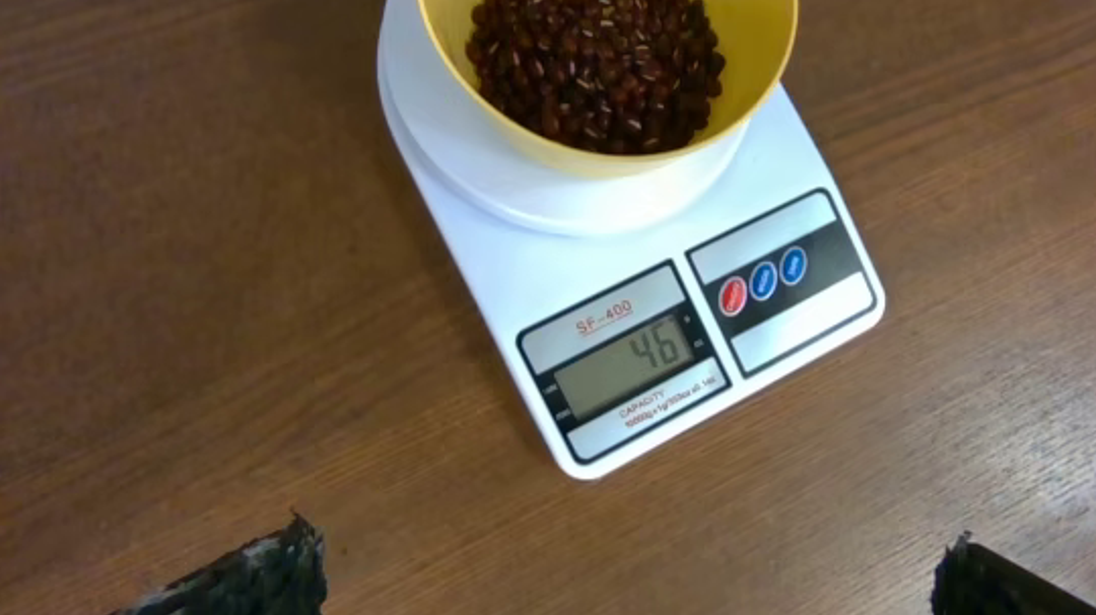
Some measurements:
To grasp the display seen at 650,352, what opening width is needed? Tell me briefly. For the display seen at 650,352, the width is 0.019 metres.
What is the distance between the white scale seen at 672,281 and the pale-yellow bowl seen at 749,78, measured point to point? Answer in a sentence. Between the white scale seen at 672,281 and the pale-yellow bowl seen at 749,78, the distance is 0.078 metres.
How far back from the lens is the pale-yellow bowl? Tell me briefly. The depth of the pale-yellow bowl is 0.228 metres.
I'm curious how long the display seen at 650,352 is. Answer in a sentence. Judging from the image, the display seen at 650,352 is about 0.052 metres long.
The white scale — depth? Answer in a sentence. In camera coordinates, the white scale has a depth of 0.257 metres.
